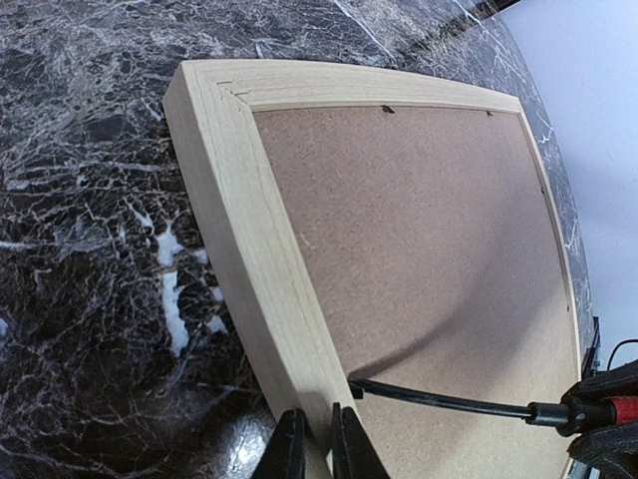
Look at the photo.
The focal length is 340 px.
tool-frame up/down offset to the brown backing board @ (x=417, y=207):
4.1 centimetres up
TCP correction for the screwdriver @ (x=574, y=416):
9.6 centimetres to the right, 0.9 centimetres down
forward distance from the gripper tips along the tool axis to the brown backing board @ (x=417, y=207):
8.0 centimetres
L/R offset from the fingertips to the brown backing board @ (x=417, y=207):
4.5 centimetres to the right
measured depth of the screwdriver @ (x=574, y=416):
8.9 centimetres
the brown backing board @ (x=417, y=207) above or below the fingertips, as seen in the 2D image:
above
